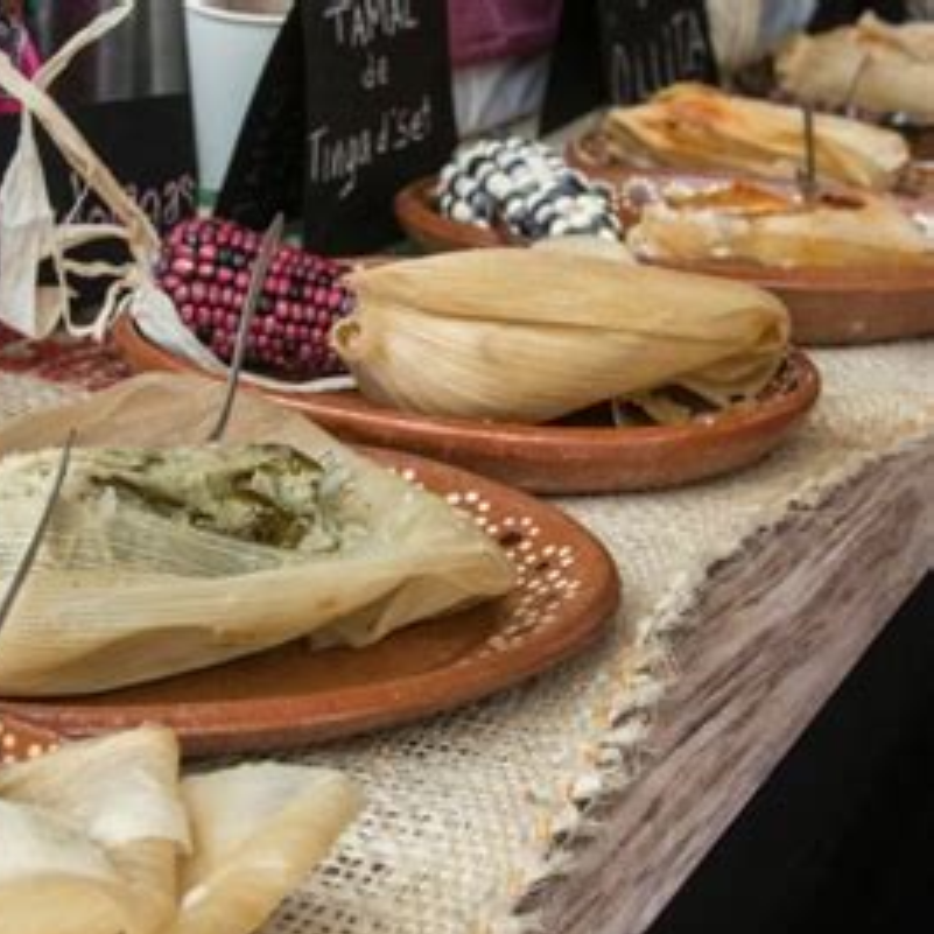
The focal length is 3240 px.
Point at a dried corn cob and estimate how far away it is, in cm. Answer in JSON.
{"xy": [281, 302], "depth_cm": 105.1}
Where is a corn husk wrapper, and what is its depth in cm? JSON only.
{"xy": [169, 571], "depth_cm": 83.6}
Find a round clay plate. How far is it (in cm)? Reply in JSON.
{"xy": [215, 704], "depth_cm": 79.1}
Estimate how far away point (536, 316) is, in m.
1.021
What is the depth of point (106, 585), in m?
0.817
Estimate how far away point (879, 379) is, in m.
1.124
